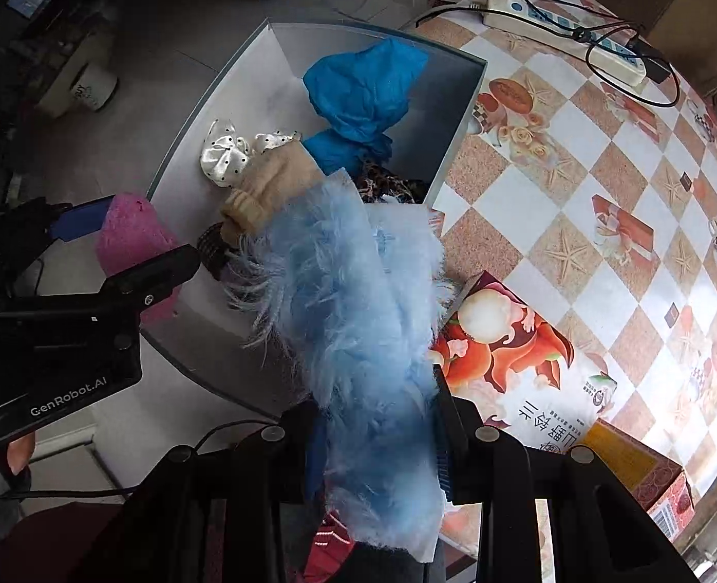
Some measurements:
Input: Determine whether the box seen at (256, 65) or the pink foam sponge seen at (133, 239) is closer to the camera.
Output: the pink foam sponge
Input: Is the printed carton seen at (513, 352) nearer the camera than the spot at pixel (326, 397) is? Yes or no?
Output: No.
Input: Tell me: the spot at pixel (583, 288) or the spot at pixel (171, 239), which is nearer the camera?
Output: The spot at pixel (171, 239) is the nearer one.
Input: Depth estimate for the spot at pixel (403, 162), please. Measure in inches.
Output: Looks like 11 inches.
